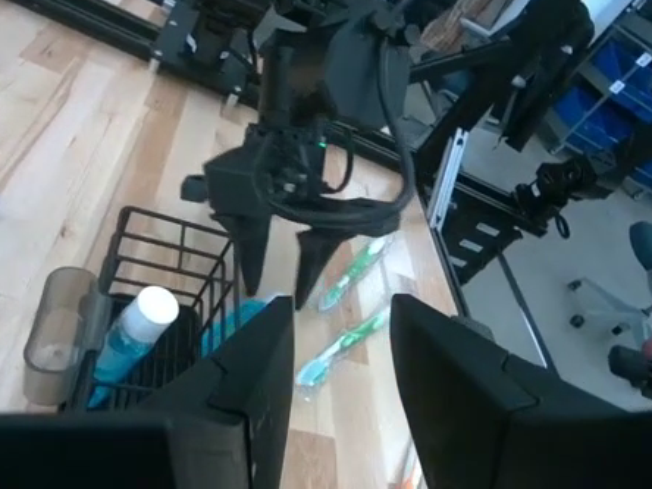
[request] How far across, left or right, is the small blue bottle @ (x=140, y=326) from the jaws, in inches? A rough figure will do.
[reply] left by 4 in
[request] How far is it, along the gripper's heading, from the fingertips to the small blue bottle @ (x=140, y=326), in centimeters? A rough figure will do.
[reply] 12 cm
